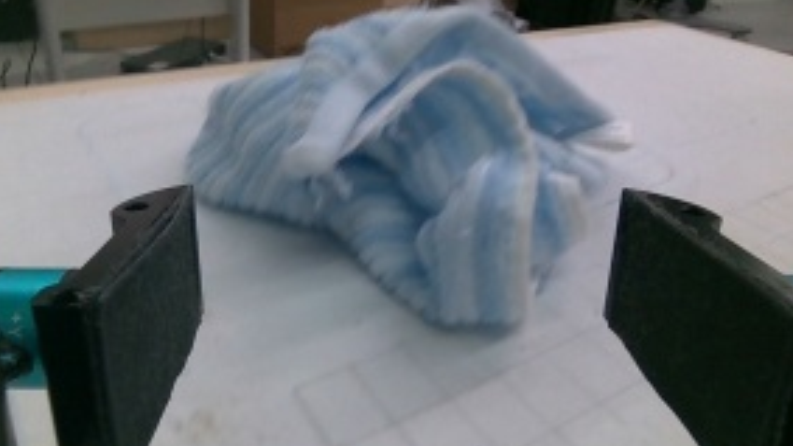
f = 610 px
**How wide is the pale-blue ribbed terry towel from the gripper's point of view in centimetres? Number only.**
13.2

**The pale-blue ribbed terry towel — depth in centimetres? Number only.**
21.3

